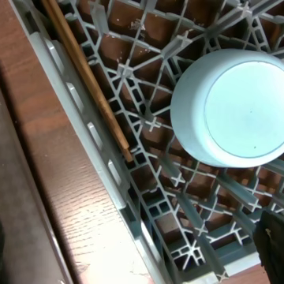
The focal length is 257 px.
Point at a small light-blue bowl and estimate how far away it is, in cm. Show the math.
Pixel: (238, 106)
Edge pixels: (237, 49), (237, 167)
Apparent span = 167 - 49 = 118 px
Actual span: about 10.0 cm
Depth = focal length * actual span / apparent span = 257 * 10.0 / 118 = 21.8 cm
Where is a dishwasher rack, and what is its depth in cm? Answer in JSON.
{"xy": [113, 178], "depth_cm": 22.1}
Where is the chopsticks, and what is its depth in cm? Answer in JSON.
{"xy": [84, 75], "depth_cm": 27.2}
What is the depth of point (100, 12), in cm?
26.2
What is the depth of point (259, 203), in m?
0.321
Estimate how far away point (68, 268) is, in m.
0.339
